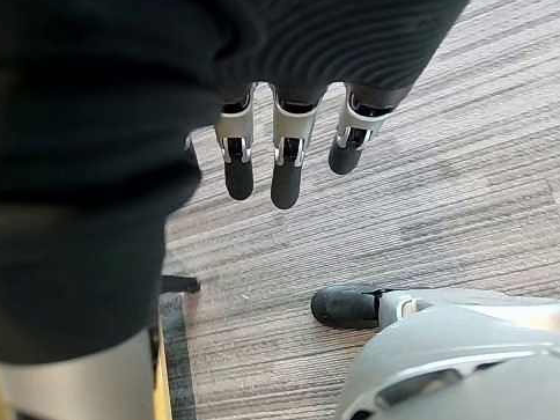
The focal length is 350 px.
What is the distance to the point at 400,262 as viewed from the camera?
536 millimetres

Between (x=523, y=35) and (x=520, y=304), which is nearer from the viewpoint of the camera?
(x=520, y=304)

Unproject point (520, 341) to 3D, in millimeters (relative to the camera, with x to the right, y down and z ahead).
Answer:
(84, 47, 129)

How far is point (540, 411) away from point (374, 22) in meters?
0.092

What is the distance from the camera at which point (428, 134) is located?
559 mm

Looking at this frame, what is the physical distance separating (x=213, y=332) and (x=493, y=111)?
0.564 m

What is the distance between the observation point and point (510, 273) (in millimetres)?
493

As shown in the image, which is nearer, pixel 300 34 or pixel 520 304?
pixel 300 34

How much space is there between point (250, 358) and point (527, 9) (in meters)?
0.692

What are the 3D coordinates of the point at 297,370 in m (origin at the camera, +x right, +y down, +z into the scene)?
(0.027, 0.250, 0.549)

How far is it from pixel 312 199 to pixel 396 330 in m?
0.400

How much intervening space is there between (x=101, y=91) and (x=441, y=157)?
0.577 metres

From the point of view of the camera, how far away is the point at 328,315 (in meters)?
0.532

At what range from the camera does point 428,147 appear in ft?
1.824

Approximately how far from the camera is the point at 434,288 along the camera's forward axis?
1.697 feet

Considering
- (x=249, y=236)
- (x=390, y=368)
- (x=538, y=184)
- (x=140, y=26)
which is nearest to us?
(x=140, y=26)

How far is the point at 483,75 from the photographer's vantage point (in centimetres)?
55.2

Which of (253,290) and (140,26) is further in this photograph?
(253,290)

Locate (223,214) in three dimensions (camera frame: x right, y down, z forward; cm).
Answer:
(-10.4, 0.8, 63.8)

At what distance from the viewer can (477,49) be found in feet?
1.844

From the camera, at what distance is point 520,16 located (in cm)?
55.2

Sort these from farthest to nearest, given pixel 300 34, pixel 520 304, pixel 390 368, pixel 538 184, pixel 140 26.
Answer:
pixel 538 184 > pixel 520 304 > pixel 390 368 > pixel 300 34 > pixel 140 26

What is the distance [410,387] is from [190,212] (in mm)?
591
